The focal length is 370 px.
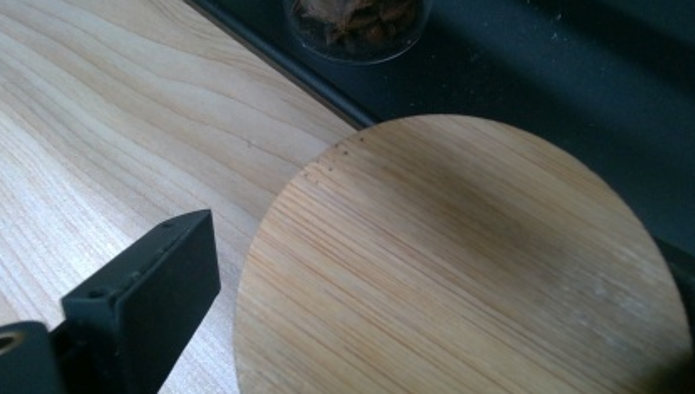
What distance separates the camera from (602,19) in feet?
0.549

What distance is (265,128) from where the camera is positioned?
0.161 metres

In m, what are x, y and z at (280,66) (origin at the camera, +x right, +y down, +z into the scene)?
(-0.028, -0.054, 0.150)

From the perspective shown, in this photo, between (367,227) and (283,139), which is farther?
(283,139)

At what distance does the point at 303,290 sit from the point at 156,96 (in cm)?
15.0

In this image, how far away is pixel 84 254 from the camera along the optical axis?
14.1 centimetres

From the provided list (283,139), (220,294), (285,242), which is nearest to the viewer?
(285,242)

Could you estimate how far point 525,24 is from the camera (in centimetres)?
16.6

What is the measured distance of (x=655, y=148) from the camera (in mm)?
143

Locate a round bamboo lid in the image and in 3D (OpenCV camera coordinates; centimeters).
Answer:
(464, 264), at (1.8, 1.0, 5.6)

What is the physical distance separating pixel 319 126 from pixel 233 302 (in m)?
0.081

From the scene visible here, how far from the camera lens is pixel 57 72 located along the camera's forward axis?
0.557 ft

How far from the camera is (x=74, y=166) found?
15.4 centimetres

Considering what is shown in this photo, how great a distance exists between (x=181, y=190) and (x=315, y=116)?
0.065m

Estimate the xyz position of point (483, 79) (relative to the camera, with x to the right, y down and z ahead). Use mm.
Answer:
(58, -50, 155)

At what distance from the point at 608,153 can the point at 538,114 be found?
0.100ft

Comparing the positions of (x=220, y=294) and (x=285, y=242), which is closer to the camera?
(x=285, y=242)

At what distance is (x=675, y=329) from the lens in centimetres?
5.4
